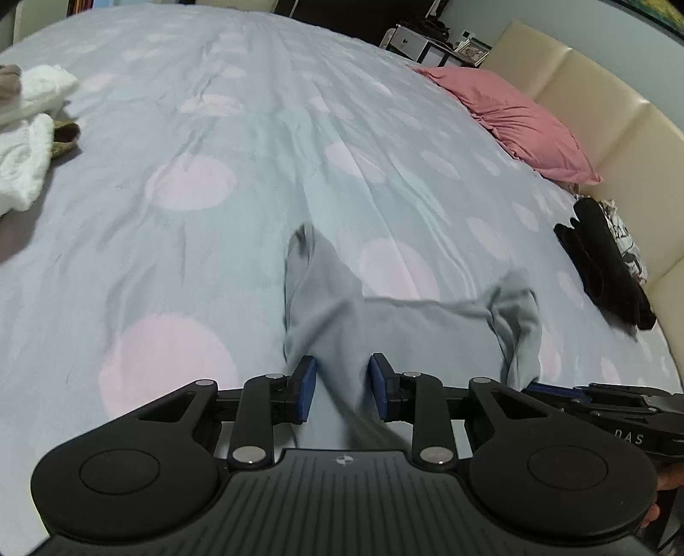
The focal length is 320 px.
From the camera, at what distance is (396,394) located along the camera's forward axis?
0.102 metres

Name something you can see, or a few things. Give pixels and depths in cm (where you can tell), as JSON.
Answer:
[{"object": "grey garment", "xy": [406, 325], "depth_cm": 20.4}, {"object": "spotted bedspread", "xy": [192, 188], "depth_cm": 21.0}, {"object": "pink pillow", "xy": [514, 116], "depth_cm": 78.0}, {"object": "cream headboard", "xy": [619, 128]}]

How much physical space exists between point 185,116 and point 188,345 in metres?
0.248

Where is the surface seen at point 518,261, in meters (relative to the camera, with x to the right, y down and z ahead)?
(0.217, -0.031, 0.358)

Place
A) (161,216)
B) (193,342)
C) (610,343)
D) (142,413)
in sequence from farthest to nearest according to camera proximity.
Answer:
(610,343) → (161,216) → (193,342) → (142,413)

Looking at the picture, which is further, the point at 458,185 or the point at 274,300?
the point at 458,185

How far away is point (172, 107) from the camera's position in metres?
0.268

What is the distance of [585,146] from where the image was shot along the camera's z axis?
2.899ft

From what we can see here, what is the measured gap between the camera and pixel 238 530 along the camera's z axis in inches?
1.58

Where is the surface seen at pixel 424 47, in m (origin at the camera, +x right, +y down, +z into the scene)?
(0.414, -1.243, 1.288)

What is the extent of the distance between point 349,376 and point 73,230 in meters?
0.194

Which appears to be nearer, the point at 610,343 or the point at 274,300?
the point at 274,300

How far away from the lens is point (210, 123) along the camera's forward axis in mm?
271

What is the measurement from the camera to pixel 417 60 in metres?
1.337

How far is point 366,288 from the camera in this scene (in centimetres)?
21.7

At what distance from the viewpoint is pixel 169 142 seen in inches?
9.12

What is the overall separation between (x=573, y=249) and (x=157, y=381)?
60.9 centimetres

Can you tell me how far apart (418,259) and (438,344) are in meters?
0.088
